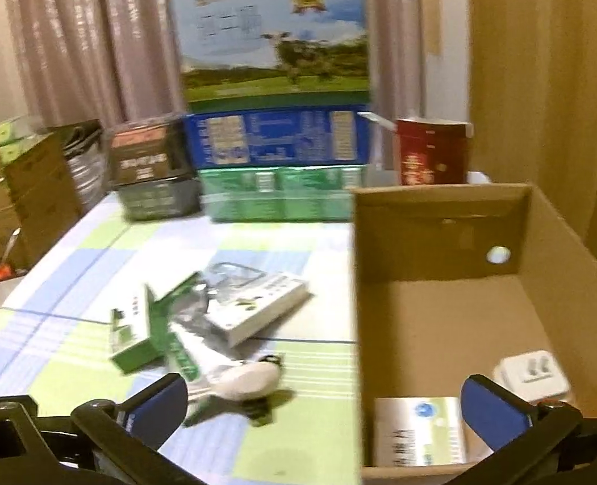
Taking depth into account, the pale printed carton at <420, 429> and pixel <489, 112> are sixty-one centimetres apart.
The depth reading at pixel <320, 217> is sixty-six centimetres.
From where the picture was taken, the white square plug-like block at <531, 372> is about thirty-three centimetres away.
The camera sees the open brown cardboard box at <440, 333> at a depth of forty-four centimetres.
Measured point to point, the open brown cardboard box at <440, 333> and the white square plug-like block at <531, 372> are twelve centimetres apart.
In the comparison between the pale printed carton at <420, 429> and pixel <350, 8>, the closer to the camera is the pale printed carton at <420, 429>.
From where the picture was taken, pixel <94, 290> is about fifty-nine centimetres away.
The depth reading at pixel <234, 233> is sixty-seven centimetres.
